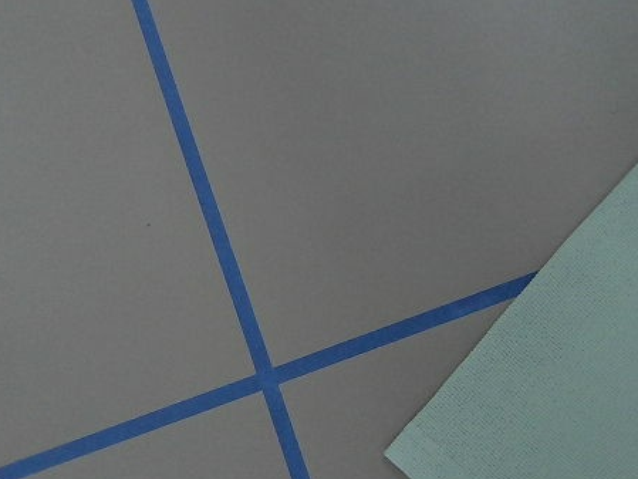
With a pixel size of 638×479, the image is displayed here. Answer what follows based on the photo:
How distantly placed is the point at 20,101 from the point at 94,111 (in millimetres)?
50

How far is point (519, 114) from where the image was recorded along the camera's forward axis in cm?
41.6

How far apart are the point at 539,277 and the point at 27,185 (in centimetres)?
32.1

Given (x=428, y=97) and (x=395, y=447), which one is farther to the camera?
(x=428, y=97)

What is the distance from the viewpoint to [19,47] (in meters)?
0.43

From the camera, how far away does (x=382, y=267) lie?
0.40 meters

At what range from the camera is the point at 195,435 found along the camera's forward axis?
1.268ft

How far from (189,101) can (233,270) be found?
0.11 meters

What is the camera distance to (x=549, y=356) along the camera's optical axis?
391mm

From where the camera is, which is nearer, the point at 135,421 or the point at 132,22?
the point at 135,421

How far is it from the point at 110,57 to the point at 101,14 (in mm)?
32

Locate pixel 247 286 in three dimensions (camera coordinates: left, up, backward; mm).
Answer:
(43, -28, -400)

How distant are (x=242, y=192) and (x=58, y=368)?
15.2cm

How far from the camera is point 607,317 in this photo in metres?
0.39

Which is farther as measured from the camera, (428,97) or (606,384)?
(428,97)

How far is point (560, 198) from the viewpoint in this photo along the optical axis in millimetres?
407

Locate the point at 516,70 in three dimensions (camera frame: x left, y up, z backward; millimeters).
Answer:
(-125, 108, -421)

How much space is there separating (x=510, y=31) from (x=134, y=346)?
0.31 m

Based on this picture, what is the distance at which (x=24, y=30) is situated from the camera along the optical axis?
43.1 cm

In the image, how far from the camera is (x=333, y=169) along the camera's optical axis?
412 millimetres

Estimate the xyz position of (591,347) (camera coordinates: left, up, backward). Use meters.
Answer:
(-0.158, -0.063, -0.391)
